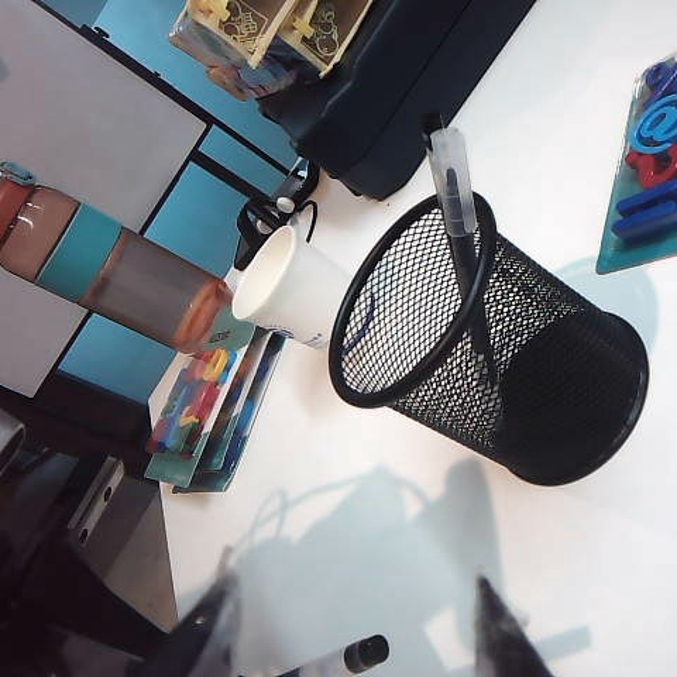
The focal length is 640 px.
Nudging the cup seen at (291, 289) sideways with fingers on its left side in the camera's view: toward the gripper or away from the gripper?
Toward the gripper
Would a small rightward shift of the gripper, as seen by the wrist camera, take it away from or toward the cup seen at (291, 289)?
Away from
